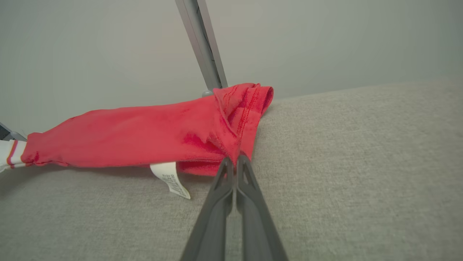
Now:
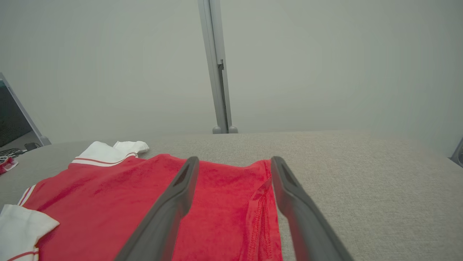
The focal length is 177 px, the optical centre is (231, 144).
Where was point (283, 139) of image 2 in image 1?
[325, 120]
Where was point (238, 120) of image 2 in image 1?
[240, 81]
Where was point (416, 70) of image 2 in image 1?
out of view
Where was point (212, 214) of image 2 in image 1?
moved
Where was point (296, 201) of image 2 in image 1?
on the gripper
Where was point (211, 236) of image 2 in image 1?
moved
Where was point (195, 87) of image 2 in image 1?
[167, 40]
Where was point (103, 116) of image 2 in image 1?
[72, 104]
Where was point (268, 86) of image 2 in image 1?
[280, 15]
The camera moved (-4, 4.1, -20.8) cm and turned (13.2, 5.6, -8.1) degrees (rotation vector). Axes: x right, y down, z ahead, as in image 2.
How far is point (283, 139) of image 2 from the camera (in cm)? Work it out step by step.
In image 1: (325, 120)
Lens distortion: small
With the camera's turn undone = (325, 120) rotated by (-13.2, -5.6, 8.1) degrees = (304, 173)
Disparity in y = 173 - 139 = 34 px
Pixels from centre = 173 - 144 = 29 px
Depth = (focal length * move down - pixels from centre * move ahead) / disparity = (177 * 4.1 - 29 * (-20.8)) / 34 = (725.7 - (-603.2)) / 34 = 1328.9 / 34 = 39.1 cm
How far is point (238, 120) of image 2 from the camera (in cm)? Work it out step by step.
In image 1: (240, 81)
Lens distortion: small
With the camera's turn undone = (240, 81) rotated by (-13.2, -5.6, 8.1) degrees = (228, 125)
Disparity in x = 228 - 238 = -10 px
Pixels from centre = 228 - 231 = -3 px
Depth = (focal length * move right - pixels from centre * move ahead) / disparity = (177 * (-4) - (-3) * (-20.8)) / (-10) = (-708 - 62.4) / (-10) = -770.4 / (-10) = 77.0 cm
